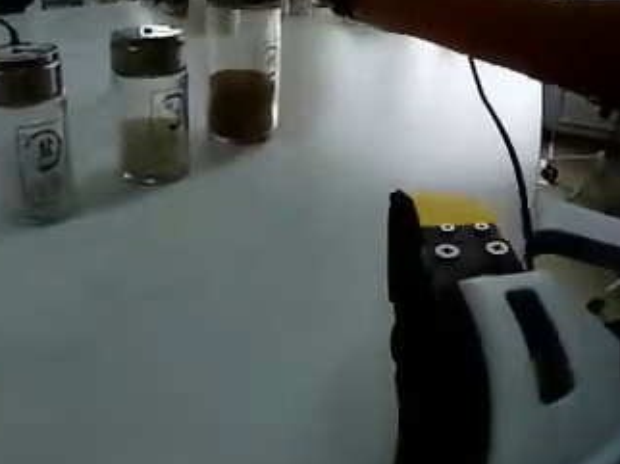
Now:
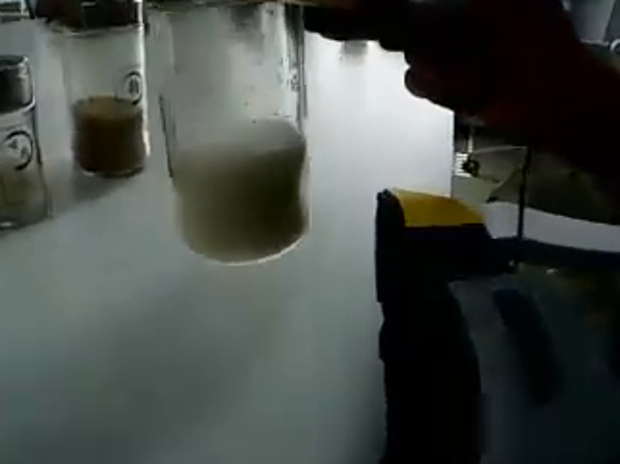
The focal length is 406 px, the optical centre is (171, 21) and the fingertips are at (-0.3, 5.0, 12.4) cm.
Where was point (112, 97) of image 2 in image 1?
[249, 69]
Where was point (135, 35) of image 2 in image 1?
[271, 12]
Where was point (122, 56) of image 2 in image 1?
[259, 31]
